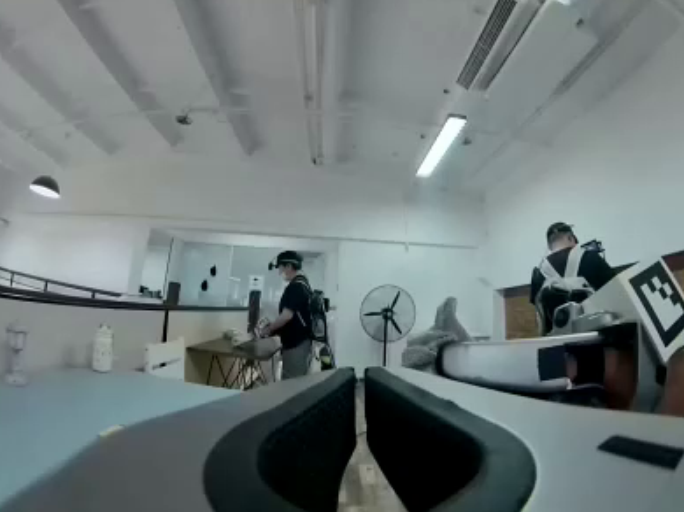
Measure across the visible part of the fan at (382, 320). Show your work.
Actual size ≈ 73.9 cm
Endpoints: (370, 337), (405, 291)
Size in pixels = √((405 - 370)² + (337 - 291)²) = 58 px
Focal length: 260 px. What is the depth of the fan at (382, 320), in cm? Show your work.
Distance = focal length × actual size / size in pixels = 260 × 73.9 / 58 = 331.3 cm
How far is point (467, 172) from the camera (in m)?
3.454
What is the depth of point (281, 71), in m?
2.322
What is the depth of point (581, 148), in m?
2.085
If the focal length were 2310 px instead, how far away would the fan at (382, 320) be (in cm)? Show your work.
Distance = focal length × actual size / size in pixels = 2310 × 73.9 / 58 = 2943.3 cm
